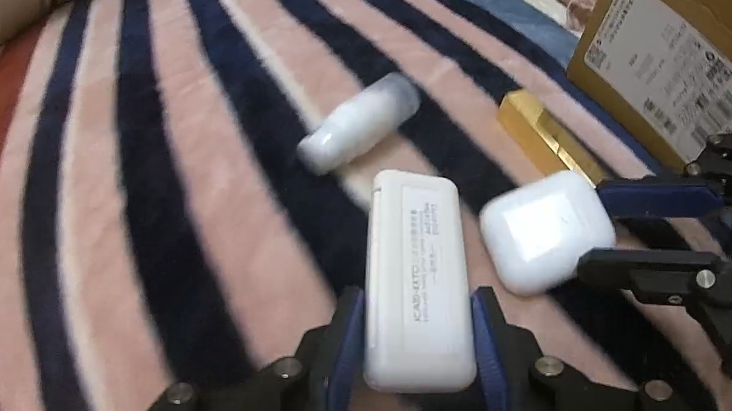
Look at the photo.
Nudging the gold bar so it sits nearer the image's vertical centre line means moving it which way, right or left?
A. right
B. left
B.
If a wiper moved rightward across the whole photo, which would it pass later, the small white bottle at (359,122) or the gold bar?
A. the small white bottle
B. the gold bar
B.
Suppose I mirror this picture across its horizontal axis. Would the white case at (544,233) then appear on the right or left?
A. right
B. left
A.
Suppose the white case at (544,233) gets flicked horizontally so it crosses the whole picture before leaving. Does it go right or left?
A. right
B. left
B.
